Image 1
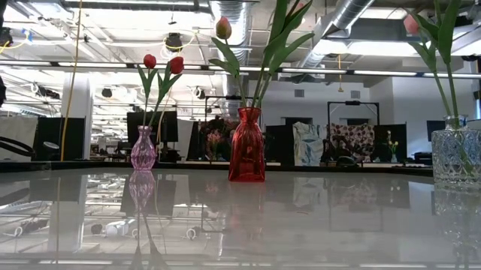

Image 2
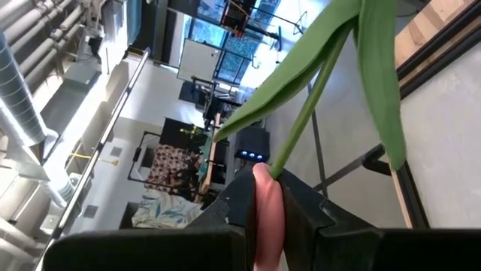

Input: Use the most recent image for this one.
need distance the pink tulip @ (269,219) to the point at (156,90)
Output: 5.32 meters
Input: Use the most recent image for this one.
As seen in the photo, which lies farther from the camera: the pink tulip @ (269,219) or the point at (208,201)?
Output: the point at (208,201)
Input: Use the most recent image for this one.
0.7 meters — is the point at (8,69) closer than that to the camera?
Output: no
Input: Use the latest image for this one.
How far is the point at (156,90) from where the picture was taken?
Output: 4.99 meters
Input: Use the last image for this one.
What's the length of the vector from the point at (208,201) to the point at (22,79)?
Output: 2.44 meters
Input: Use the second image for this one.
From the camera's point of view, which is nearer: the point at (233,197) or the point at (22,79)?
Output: the point at (233,197)
